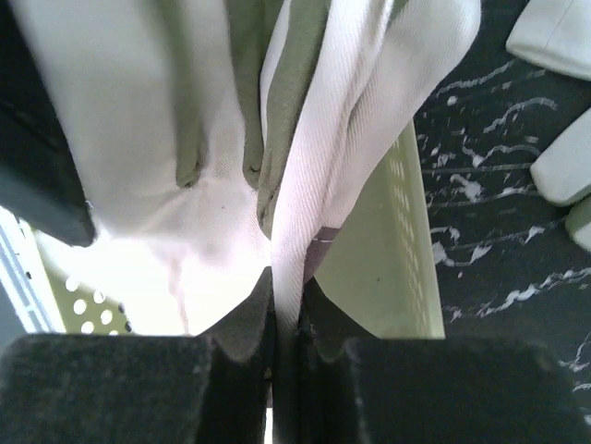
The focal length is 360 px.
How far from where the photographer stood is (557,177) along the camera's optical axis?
208mm

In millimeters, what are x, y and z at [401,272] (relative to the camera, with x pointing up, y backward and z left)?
(-31, -246, -71)

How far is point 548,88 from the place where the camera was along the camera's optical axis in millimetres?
206

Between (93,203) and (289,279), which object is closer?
(289,279)

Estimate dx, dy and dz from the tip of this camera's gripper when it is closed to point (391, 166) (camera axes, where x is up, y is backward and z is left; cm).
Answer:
(5.7, -8.1, -6.3)

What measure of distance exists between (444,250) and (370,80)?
0.569ft

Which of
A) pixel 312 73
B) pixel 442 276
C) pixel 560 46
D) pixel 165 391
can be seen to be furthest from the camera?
pixel 442 276

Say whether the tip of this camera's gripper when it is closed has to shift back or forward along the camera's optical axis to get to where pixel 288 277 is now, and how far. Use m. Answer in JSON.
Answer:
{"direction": "back", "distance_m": 0.057}

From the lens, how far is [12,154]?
0.359 ft

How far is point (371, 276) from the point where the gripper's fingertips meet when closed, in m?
0.115

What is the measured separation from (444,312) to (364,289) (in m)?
0.057

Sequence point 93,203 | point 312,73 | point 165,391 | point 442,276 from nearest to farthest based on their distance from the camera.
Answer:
point 165,391, point 312,73, point 93,203, point 442,276

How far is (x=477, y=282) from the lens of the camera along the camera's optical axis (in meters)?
0.238

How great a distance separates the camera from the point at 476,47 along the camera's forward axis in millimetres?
209

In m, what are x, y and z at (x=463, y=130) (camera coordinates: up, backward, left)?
(0.058, -0.220, -0.102)

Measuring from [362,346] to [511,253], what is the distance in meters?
0.238

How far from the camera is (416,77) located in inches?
4.07

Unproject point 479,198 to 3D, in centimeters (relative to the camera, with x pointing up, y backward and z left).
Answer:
(1.7, -22.7, -11.6)

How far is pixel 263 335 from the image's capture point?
7.7 centimetres

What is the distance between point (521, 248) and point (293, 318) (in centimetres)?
19.8

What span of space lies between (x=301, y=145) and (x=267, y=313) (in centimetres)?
4.3

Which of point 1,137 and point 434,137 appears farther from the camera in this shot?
point 434,137

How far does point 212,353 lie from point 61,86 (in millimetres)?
101

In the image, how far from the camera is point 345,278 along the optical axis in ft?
0.823

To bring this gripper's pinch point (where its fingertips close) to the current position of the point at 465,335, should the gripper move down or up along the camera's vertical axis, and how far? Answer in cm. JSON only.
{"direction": "down", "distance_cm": 5.6}

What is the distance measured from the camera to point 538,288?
23.2cm
